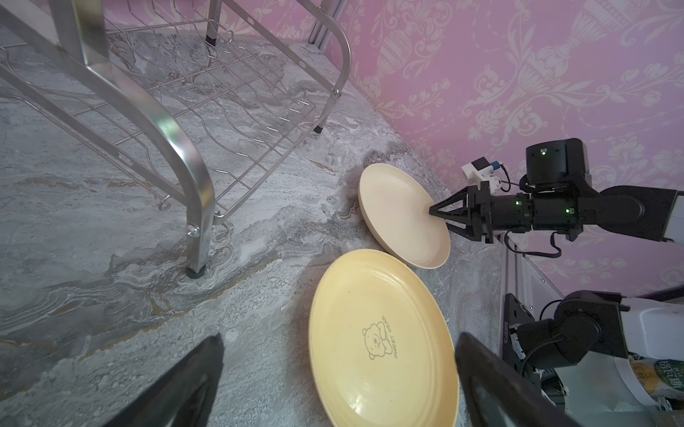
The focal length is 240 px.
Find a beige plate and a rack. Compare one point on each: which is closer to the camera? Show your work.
Beige plate: at (395, 202), depth ≈ 45.7 cm
Rack: at (169, 94), depth ≈ 31.8 cm
Comparison: 31.8 < 45.7
Closer to the camera: rack
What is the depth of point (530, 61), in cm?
49.8
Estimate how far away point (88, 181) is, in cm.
21.9
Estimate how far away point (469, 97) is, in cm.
57.7
